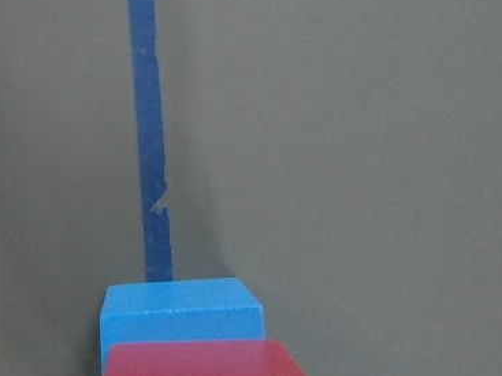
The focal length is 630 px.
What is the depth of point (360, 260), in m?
0.23
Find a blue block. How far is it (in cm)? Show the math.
Location: (186, 316)
Opposite edges: (100, 329), (255, 298)
Size in pixels = sqrt((255 - 100)^2 + (329 - 298)^2) = 158 px
Physical size ≈ 5.0 cm
Distance from the camera = focal length * physical size / size in pixels = 630 * 5.0 / 158 = 19.9 cm
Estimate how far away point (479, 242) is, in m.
0.24
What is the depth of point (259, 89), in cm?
23.7
